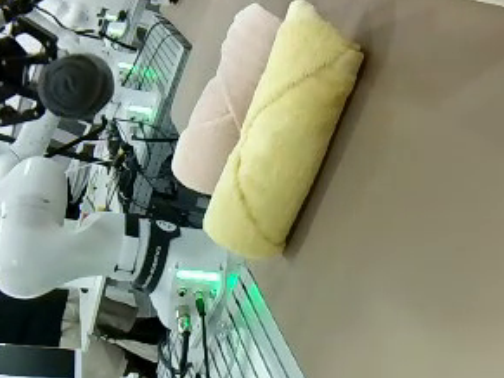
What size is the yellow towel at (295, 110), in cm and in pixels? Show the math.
Physical size ~ 21.8 cm
Edges: (238, 254), (330, 24)
Size in pixels = sqrt((330 - 238)**2 + (254 - 24)**2) = 248 px
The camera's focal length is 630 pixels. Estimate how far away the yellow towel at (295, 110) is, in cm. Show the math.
Depth = focal length * physical size / size in pixels = 630 * 21.8 / 248 = 55.4 cm
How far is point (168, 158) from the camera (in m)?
2.16
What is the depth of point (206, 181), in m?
0.70
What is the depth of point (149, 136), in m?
2.09
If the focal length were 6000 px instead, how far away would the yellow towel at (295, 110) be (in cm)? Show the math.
Depth = focal length * physical size / size in pixels = 6000 * 21.8 / 248 = 527.4 cm
